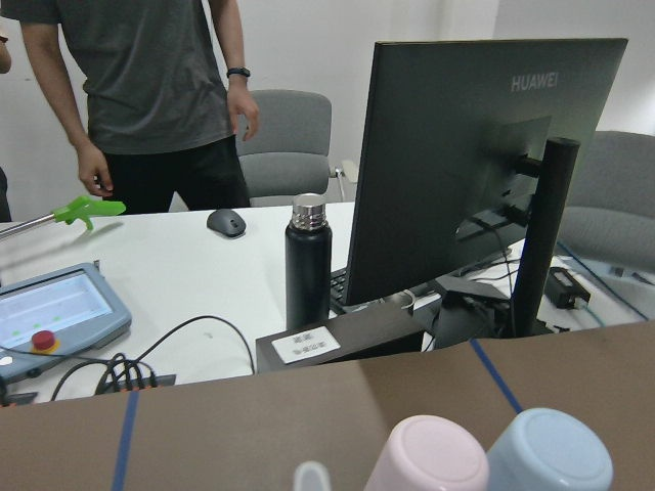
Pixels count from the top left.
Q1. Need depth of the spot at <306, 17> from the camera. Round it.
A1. 214 cm from the camera.

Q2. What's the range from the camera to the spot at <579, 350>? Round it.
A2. It's roughly 59 cm from the lens.

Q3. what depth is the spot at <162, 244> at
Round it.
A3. It's about 100 cm away.

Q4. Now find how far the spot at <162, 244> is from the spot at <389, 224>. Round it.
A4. Around 61 cm.

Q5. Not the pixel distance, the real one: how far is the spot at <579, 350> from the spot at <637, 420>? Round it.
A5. Best guess: 11 cm.

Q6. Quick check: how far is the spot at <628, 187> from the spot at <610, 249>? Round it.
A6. approx 20 cm

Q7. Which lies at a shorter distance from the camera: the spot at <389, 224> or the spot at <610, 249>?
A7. The spot at <389, 224>, it seems.

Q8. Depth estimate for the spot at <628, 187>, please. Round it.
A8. The spot at <628, 187> sits about 150 cm away.

